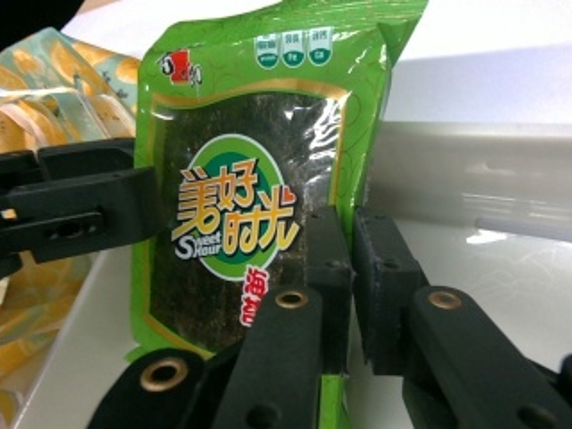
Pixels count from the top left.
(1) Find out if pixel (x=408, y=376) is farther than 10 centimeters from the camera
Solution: no
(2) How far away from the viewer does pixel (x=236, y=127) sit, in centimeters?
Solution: 11.5 centimeters
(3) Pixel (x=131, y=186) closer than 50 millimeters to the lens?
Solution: no
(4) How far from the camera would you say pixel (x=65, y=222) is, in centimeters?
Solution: 12.3 centimeters
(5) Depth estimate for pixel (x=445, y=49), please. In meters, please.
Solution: 0.171 meters
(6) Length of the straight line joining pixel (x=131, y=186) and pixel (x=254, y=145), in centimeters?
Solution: 3.9 centimeters
